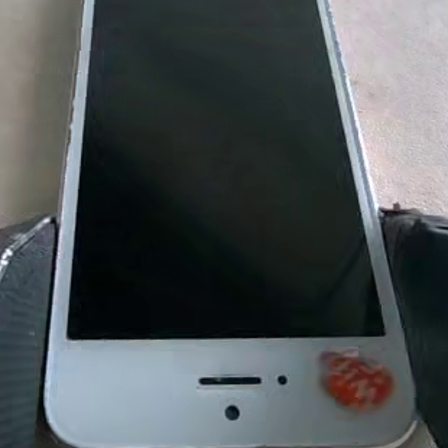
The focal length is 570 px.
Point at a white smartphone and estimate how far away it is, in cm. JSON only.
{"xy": [226, 322], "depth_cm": 9.3}
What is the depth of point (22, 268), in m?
0.079
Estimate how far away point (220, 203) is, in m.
0.105
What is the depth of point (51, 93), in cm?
13.0
